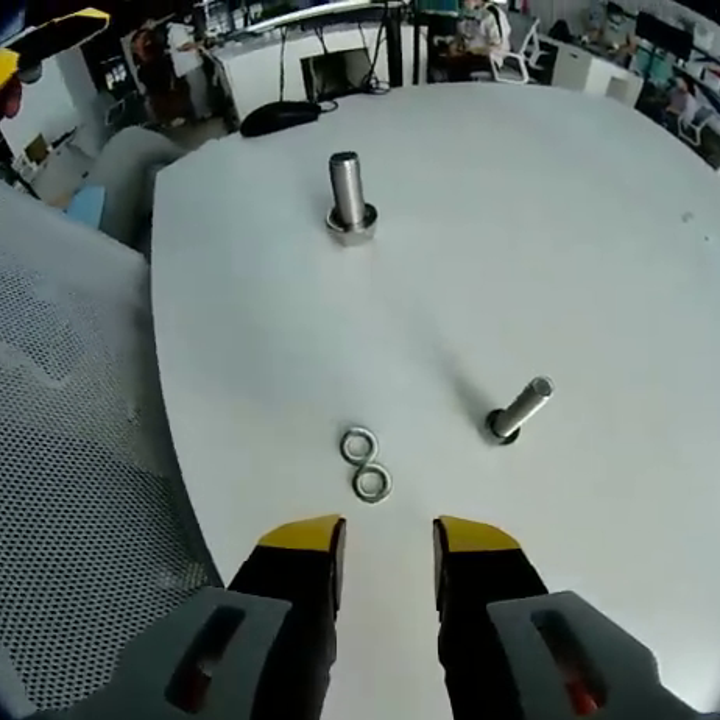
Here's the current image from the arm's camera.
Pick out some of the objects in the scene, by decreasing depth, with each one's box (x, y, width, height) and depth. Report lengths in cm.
black computer mouse: [240, 101, 83, 36], 31.6 cm
silver metal bolt: [326, 151, 51, 95], 20.6 cm
silver metal bolt: [486, 377, 69, 67], 13.9 cm

